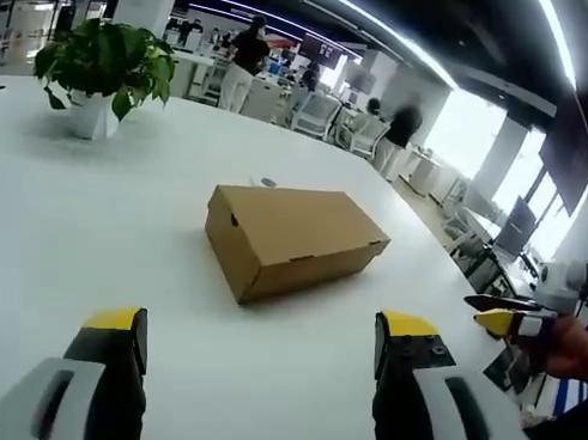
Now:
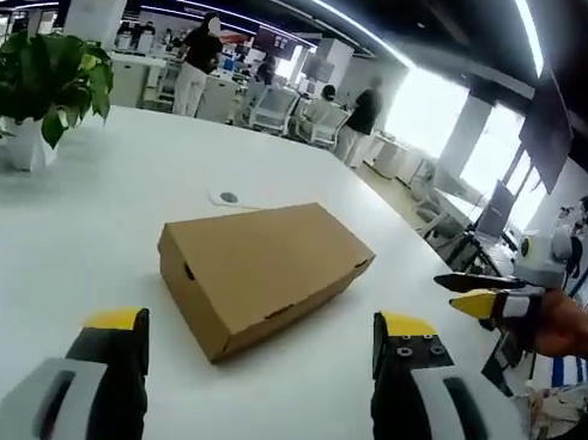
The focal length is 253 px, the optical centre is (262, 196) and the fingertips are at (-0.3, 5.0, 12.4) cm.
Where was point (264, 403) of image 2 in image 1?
[278, 345]
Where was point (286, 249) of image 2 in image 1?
[313, 218]
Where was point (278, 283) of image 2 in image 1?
[304, 240]
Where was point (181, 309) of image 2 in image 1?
[219, 257]
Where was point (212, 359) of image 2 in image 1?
[239, 300]
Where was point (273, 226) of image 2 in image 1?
[305, 202]
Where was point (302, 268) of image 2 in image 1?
[325, 234]
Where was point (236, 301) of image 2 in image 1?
[270, 245]
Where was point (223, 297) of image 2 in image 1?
[259, 239]
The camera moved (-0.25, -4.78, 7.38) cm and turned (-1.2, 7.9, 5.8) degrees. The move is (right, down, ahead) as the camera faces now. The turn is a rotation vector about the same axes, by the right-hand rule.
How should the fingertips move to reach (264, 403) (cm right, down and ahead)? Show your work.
In image 1: (278, 345)
Lens distortion: too large to triangulate
Depth ≈ 21.3 cm
Right of the camera ≈ 0.2 cm
Down from the camera ≈ 23.3 cm
From the fingertips = (right, down, depth) - fingertips = (0.2, 23.3, 21.3) - (-0.3, 5.0, 12.4) = (0.5, 18.3, 8.9) cm
If I closed now, would that point be between the fingertips? no
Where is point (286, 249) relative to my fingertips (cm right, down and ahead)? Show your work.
In image 1: (313, 218)
Lens distortion: small
With the camera's turn undone = (313, 218) rotated by (1.2, -7.9, -5.8) degrees = (279, 209)
Shift in y = 209 - 249 = -40 px
Pixels from centre = 209 - 196 = 13 px
Depth = (focal length × move down - pixels from centre × move ahead) / shift = (253 × (-4.78) - 13 × 7.38) / (-40) = (-1209.34 - 95.94) / (-40) = -1305.28 / (-40) = 32.6 cm
Right of the camera ≈ 3.3 cm
Down from the camera ≈ 7.0 cm
From the fingertips = (right, down, depth) - fingertips = (3.3, 7.0, 32.6) - (-0.3, 5.0, 12.4) = (3.6, 2.0, 20.2) cm
If I closed now, would that point be between the fingertips? no
